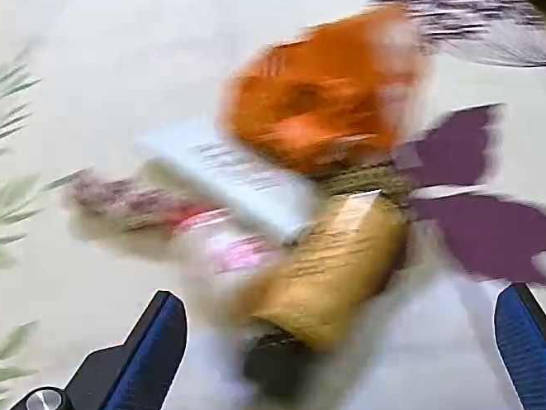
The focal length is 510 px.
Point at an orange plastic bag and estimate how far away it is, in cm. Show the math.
Pixel: (325, 100)
Opposite edges: (307, 34), (350, 163)
Span in pixels = √((350 - 307)² + (163 - 34)²) = 136 px
Actual span ≈ 4.8 cm
Distance from the camera = focal length · actual span / span in pixels = 510 · 4.8 / 136 = 18.0 cm
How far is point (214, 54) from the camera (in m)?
0.26
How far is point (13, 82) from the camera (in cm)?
25.3
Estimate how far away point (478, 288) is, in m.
0.16
